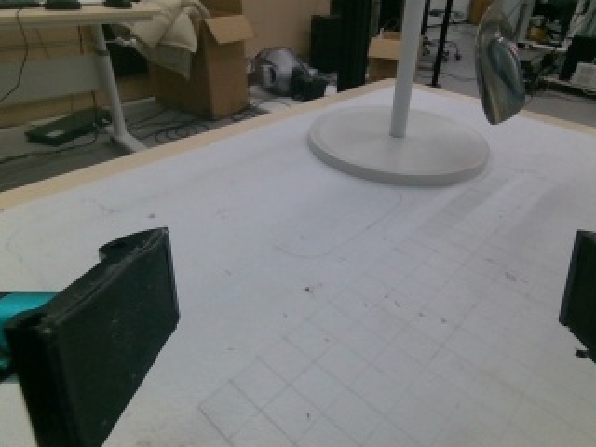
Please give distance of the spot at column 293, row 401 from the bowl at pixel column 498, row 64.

31.5 cm

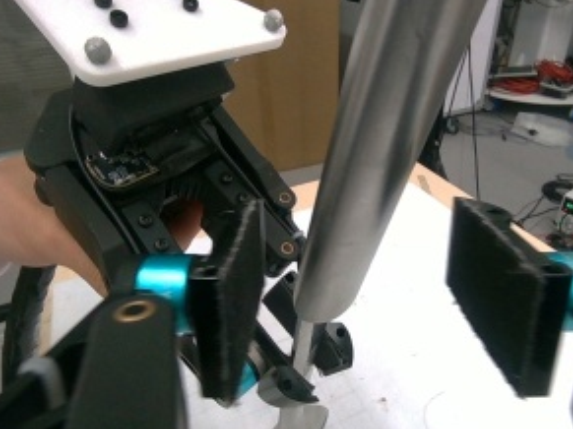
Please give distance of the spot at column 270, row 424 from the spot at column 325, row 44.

179.2 cm

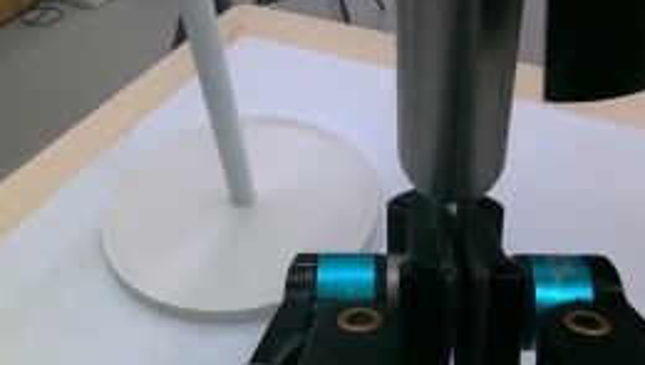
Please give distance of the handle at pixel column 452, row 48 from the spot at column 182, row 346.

31.2 cm

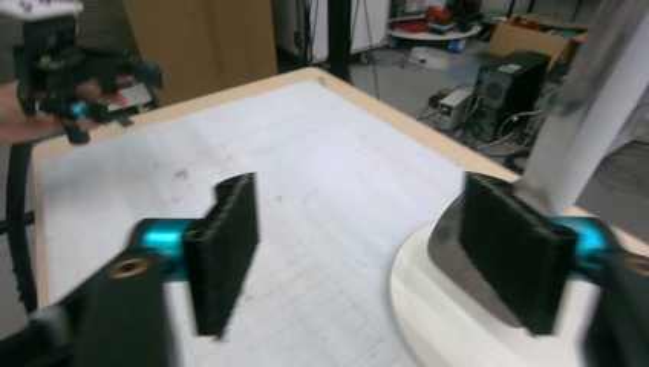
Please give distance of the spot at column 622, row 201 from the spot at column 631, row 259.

172.1 cm

